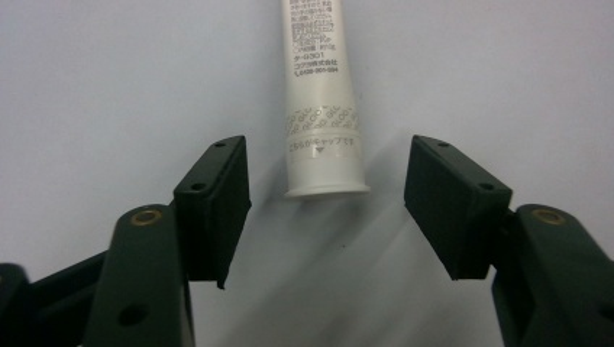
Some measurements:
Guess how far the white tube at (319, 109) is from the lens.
0.093 meters

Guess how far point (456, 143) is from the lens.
0.110 meters

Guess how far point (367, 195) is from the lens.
0.111 meters

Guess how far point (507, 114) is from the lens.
0.110 meters

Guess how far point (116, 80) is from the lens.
0.126 meters

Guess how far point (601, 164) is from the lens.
0.104 meters

